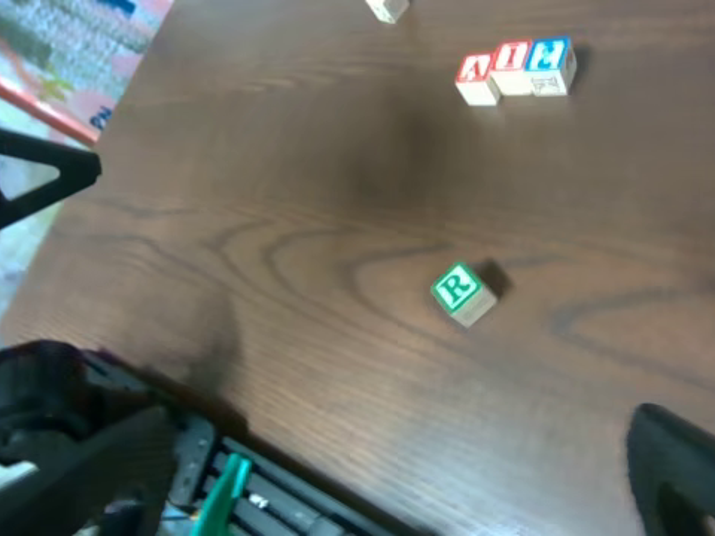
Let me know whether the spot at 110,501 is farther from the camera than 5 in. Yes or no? no
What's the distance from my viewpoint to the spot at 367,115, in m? approx. 0.504 m
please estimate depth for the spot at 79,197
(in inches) approx. 33.8 in
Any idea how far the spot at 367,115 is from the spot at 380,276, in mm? approx. 189 mm
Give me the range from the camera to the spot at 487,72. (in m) approx. 0.390 m
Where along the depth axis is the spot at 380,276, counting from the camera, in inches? approx. 16.3 in
